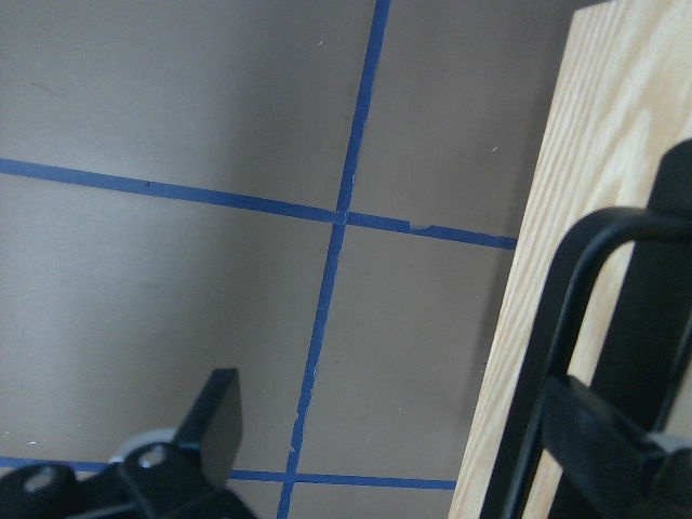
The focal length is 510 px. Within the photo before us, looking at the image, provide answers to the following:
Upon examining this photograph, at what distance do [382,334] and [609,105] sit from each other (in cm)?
24.4

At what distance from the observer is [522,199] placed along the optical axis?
1.303 ft

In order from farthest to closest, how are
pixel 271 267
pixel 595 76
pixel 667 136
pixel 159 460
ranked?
pixel 271 267
pixel 595 76
pixel 667 136
pixel 159 460

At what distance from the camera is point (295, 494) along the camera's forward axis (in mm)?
452

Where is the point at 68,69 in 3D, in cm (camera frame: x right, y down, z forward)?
(-18.4, -12.1, 32.4)

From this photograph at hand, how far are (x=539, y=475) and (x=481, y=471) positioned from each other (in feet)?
0.20

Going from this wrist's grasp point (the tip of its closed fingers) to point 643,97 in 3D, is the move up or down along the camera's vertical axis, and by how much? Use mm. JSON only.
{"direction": "up", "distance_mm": 108}

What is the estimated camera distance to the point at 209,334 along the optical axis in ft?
1.29

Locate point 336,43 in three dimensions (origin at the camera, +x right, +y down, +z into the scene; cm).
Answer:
(-1.2, -14.5, 34.2)

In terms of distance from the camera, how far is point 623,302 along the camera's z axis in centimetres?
15.1

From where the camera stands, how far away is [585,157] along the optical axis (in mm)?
245

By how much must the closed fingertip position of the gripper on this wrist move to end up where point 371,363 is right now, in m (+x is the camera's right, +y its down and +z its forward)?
(0.003, 0.050, 0.263)

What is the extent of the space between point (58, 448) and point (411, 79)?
396mm

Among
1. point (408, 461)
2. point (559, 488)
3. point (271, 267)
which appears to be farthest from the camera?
point (408, 461)

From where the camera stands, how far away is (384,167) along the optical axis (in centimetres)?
37.3

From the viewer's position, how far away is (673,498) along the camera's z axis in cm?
8.5

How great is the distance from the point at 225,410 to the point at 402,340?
30.3 cm

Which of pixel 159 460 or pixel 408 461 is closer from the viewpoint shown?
pixel 159 460

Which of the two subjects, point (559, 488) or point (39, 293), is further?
point (39, 293)

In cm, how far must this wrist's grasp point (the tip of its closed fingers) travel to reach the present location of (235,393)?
4.9

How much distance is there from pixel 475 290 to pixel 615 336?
264mm

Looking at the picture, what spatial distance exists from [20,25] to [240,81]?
137 millimetres

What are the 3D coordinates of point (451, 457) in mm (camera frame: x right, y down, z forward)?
(89, 184, 464)

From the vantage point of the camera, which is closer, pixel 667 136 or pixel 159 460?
pixel 159 460

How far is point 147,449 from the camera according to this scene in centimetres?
10.0

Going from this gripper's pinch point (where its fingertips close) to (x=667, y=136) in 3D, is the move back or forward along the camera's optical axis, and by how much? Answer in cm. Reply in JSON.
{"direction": "forward", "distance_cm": 4.8}

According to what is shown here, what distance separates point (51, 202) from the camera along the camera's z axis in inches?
13.65
